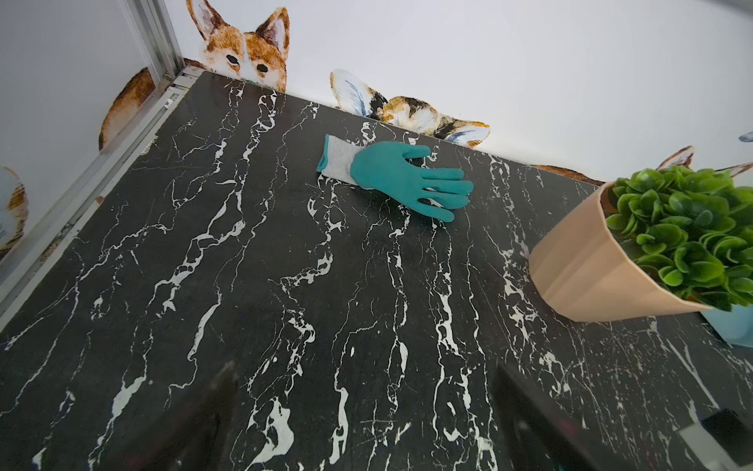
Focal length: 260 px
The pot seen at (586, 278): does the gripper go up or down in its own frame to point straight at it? Shift down.
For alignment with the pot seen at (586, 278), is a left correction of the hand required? No.
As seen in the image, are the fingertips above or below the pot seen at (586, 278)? In the image, the fingertips are below the pot seen at (586, 278).
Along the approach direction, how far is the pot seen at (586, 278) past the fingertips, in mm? 165 millimeters or so.
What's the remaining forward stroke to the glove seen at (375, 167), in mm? 299 millimeters or so.
